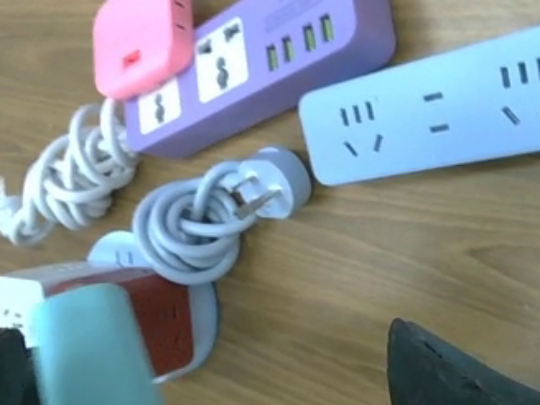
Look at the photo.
<question>Sweeping left in the camera image, does the gripper travel away from or toward the purple power strip?</question>
<answer>away from</answer>
<question>Would you agree or disagree with calling it a mistake to say the purple power strip is right of the gripper from the camera's view?</question>
<answer>disagree</answer>
